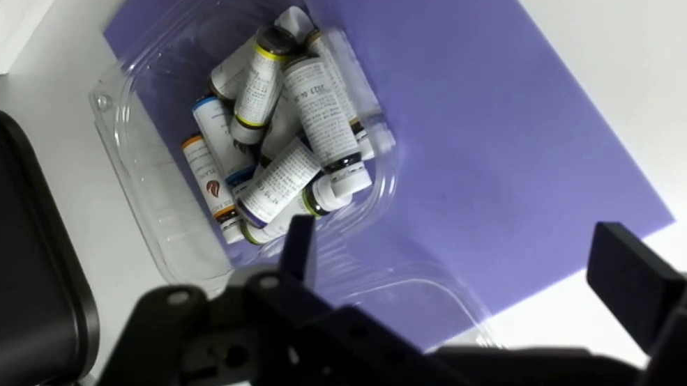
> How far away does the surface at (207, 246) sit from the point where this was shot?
396 mm.
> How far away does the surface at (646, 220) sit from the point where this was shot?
245 mm.
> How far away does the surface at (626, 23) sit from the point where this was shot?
235 mm.
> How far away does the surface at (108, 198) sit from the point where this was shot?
449 mm.
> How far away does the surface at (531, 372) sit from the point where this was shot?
91 mm.
